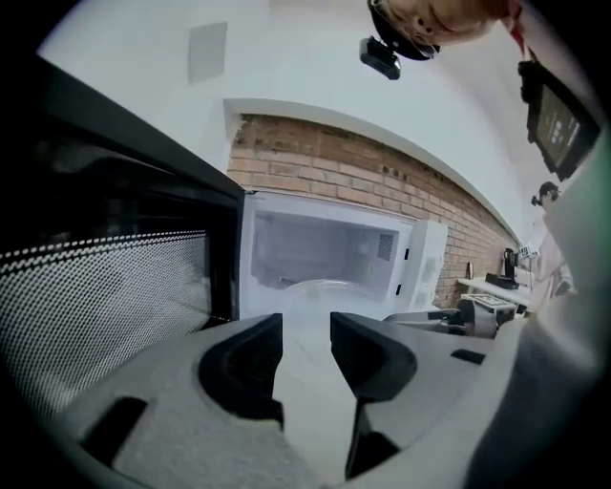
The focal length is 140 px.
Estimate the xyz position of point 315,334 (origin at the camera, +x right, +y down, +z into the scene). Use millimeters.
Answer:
(19, 182, 254)

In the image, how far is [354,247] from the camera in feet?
1.448

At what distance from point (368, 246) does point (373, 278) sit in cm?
8.3

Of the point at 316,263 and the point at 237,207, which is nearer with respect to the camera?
the point at 237,207

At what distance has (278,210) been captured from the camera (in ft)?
0.727

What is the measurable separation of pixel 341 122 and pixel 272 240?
55.7 centimetres

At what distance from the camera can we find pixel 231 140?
1.657 ft

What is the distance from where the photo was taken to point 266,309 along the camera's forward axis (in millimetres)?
263

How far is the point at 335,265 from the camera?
0.541 metres

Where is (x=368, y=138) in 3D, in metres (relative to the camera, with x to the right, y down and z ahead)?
(0.316, -0.532, 0.605)

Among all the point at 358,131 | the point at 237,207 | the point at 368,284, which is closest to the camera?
the point at 237,207

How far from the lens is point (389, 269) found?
0.274m

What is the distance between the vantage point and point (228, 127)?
1.496 feet

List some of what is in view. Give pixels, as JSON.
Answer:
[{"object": "plate", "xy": [319, 287]}]

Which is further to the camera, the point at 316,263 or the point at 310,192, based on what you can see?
the point at 310,192

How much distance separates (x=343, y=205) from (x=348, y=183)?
1.517 ft

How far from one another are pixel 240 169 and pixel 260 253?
1.240ft

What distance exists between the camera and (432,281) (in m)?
0.249
